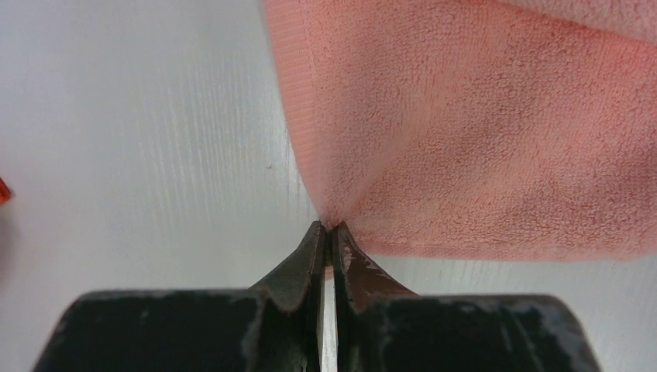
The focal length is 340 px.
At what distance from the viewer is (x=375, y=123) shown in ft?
0.44

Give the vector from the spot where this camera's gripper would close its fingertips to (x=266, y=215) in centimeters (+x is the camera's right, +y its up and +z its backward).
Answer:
(-3.0, 0.5, -0.8)

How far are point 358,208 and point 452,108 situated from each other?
0.184 ft

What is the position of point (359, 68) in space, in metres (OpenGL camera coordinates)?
(0.010, 0.045, -0.128)

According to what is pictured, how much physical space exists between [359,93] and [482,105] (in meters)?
0.05

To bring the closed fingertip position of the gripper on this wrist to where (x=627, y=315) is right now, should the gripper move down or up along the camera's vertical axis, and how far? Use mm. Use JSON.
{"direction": "down", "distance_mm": 37}

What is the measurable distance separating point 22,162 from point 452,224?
213 mm

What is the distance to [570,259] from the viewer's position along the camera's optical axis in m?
0.14

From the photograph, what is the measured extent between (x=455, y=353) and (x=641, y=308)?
0.556ft

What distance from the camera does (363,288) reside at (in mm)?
76

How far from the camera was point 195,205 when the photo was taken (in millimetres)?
162

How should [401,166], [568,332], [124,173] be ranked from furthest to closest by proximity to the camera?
1. [124,173]
2. [401,166]
3. [568,332]

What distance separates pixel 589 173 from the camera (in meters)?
0.13

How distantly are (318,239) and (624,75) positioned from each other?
0.390 feet

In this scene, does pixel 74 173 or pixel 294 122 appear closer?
pixel 294 122

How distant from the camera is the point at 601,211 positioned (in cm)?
13.0

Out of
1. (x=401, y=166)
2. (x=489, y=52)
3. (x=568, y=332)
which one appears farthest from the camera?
(x=401, y=166)

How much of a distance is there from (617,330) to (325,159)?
0.15 metres

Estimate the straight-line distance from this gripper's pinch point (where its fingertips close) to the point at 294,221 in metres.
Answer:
0.02

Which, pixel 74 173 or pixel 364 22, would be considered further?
pixel 74 173

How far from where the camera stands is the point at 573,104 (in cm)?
11.9

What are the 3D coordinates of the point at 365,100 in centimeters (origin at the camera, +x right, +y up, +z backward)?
(1.2, 3.4, -13.1)

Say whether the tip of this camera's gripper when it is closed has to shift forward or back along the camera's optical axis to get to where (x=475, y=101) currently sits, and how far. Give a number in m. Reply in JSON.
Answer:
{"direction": "back", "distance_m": 0.024}

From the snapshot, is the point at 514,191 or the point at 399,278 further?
the point at 399,278

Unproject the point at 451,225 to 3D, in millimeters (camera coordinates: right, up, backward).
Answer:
(50, -17, -143)

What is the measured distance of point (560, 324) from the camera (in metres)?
0.03

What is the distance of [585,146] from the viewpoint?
0.12 metres
